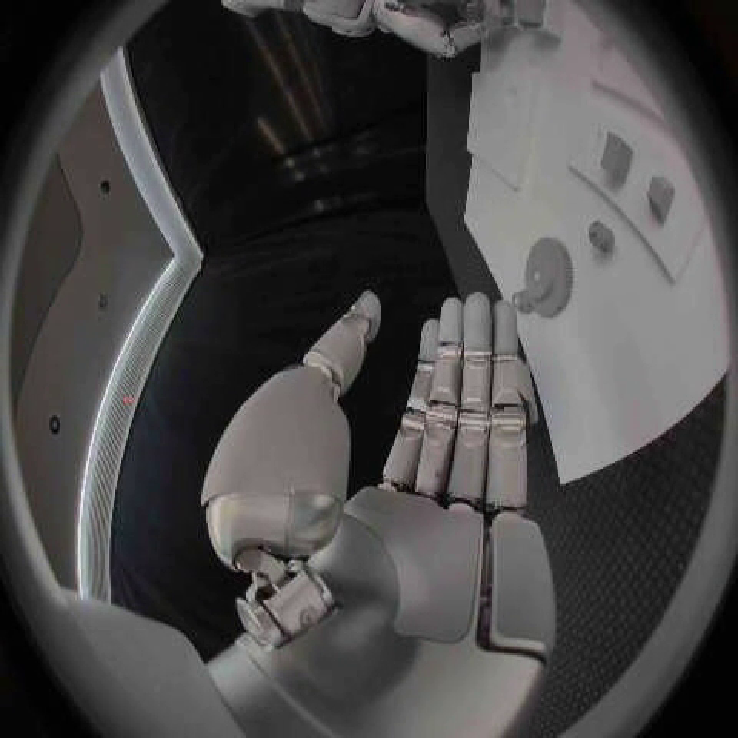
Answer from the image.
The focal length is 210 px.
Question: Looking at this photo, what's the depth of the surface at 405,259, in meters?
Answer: The depth is 1.15 m.

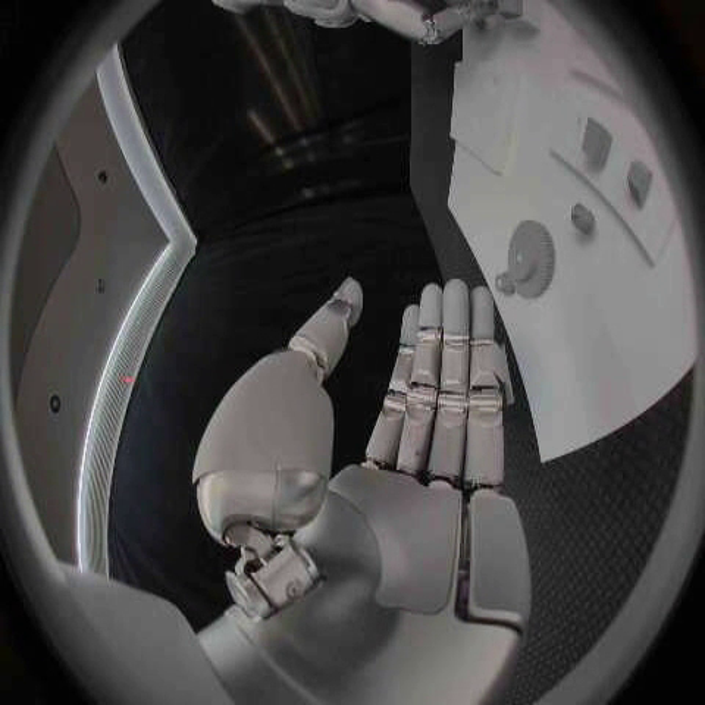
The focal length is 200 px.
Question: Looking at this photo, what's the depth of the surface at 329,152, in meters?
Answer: The depth is 1.07 m.

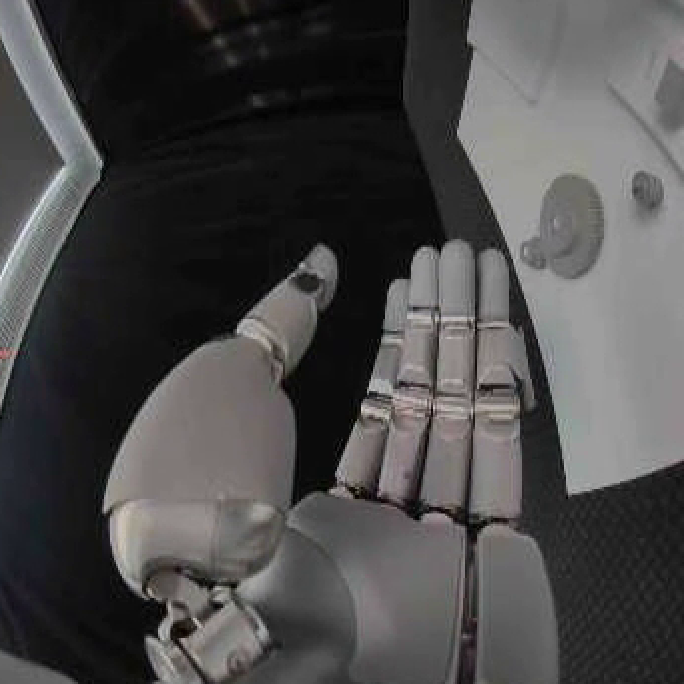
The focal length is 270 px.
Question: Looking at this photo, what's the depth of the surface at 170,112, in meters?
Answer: The depth is 1.21 m.

